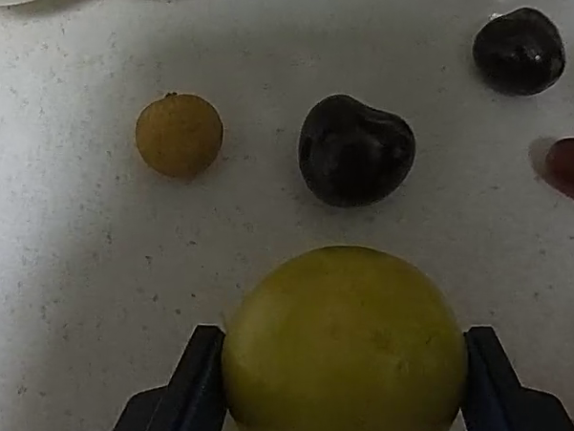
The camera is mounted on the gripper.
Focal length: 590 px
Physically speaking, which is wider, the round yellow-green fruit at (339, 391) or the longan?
round yellow-green fruit

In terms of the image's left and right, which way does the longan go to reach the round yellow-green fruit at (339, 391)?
right

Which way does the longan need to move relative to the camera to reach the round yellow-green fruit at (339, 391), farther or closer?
closer

